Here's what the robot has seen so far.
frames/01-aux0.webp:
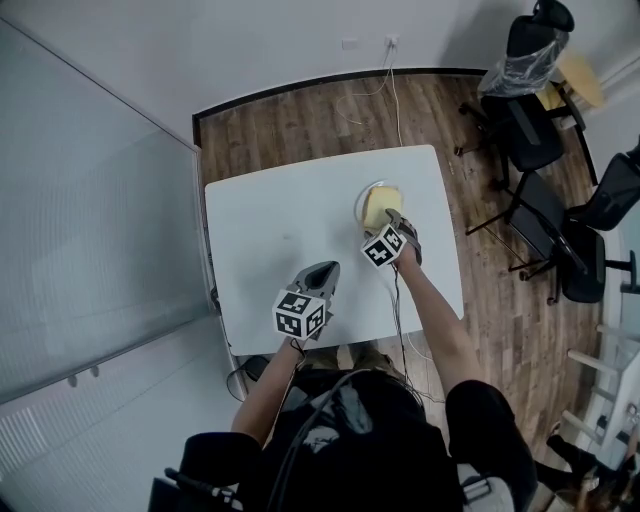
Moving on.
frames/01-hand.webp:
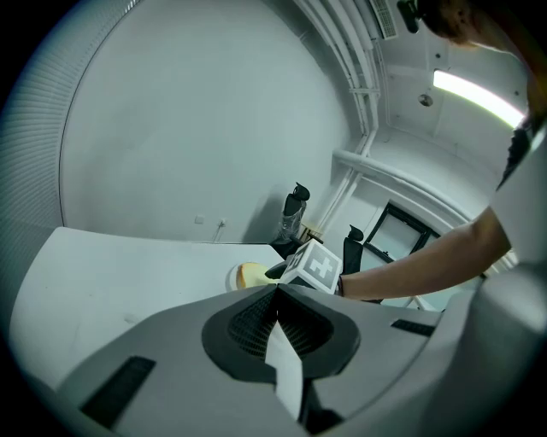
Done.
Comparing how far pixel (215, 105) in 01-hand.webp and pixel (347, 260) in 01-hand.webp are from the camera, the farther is pixel (347, 260) in 01-hand.webp.
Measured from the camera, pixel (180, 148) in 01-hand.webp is seventy-nine centimetres away.
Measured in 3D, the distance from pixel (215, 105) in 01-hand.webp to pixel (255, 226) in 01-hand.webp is one hundred forty centimetres.
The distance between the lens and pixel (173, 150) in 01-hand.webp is seventy-six centimetres.
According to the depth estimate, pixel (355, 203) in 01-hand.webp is two hundred sixteen centimetres from the camera.
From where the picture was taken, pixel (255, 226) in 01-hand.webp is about one hundred seventy-three centimetres away.
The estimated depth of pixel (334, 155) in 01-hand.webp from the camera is two hundred seven centimetres.
